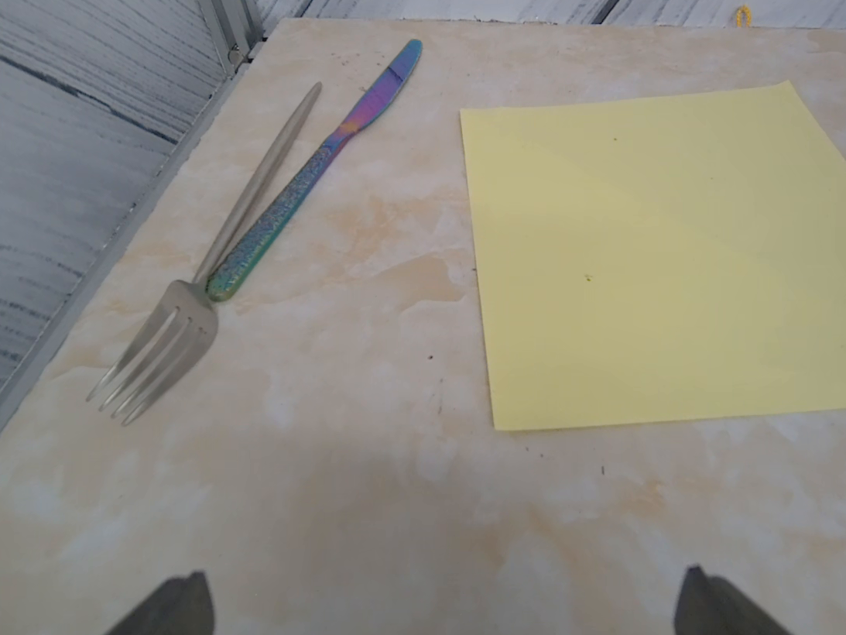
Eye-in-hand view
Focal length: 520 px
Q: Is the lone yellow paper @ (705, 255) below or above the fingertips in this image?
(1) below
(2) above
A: 2
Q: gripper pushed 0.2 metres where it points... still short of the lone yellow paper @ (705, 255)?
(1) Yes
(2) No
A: 2
